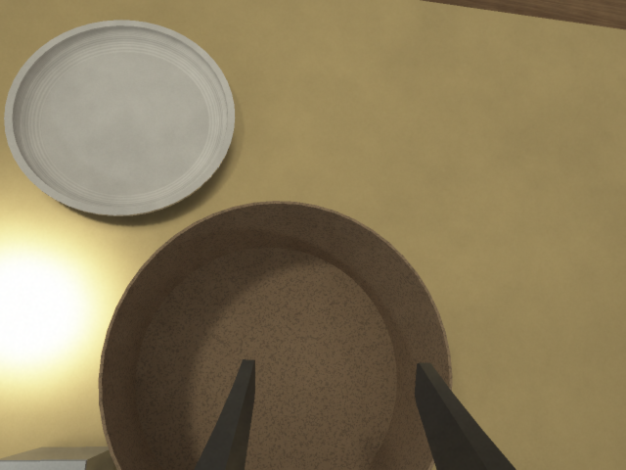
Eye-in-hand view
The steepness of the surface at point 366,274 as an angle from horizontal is 89 degrees.
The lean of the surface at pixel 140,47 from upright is 69 degrees.
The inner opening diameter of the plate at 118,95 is 12.4 cm.
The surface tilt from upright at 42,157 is 69 degrees.
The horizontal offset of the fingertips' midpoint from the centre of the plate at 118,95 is 18.6 cm.
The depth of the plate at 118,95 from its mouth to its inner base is 1.1 cm.
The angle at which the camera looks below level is 70 degrees.
